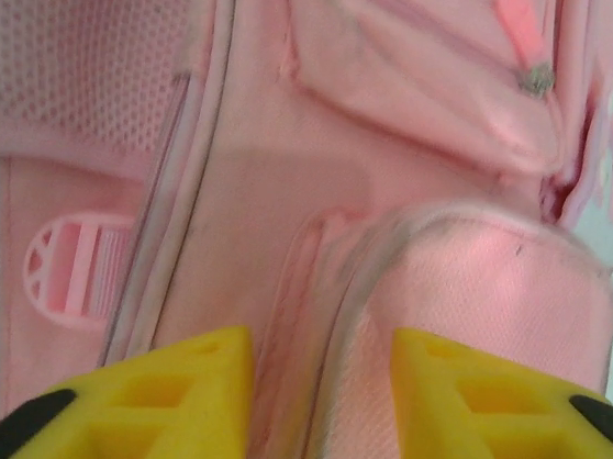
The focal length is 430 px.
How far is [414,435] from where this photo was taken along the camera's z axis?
0.077 metres

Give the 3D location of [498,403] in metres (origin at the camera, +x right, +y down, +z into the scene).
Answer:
(0.032, 0.029, 0.072)

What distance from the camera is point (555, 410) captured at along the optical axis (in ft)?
0.198

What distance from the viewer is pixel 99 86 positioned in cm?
10.6

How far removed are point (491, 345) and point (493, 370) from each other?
0.073 m

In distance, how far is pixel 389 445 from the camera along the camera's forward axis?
0.305 feet

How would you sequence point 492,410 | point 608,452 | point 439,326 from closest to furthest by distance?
point 608,452 < point 492,410 < point 439,326

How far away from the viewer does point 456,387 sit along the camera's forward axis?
0.222 feet

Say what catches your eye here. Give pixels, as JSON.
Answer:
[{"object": "mesh side pocket", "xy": [67, 42]}]

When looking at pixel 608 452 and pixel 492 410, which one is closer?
pixel 608 452

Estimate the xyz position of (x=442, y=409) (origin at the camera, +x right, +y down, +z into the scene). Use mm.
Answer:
(20, 26, 62)

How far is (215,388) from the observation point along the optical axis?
0.224 ft

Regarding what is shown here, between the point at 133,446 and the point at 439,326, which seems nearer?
the point at 133,446

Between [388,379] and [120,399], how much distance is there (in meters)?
0.053

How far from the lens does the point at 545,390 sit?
0.065m

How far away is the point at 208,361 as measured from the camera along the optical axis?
7.5cm

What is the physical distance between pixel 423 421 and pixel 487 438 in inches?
0.59
